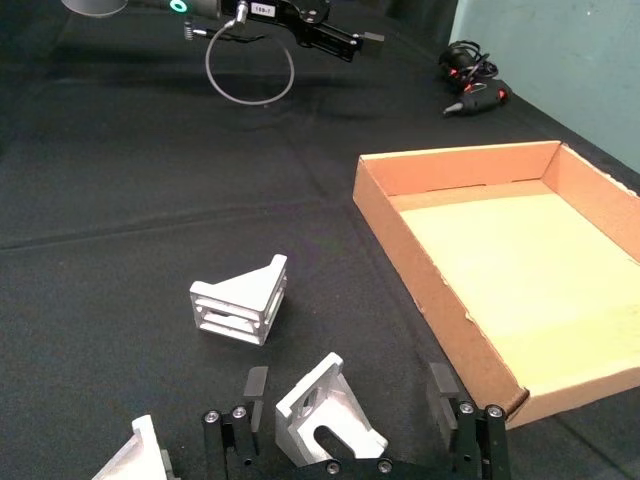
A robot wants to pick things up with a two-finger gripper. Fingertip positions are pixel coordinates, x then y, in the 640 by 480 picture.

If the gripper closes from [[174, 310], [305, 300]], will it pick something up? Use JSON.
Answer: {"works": true}

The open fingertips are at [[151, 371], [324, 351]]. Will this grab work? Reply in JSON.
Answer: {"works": false, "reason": "slips"}

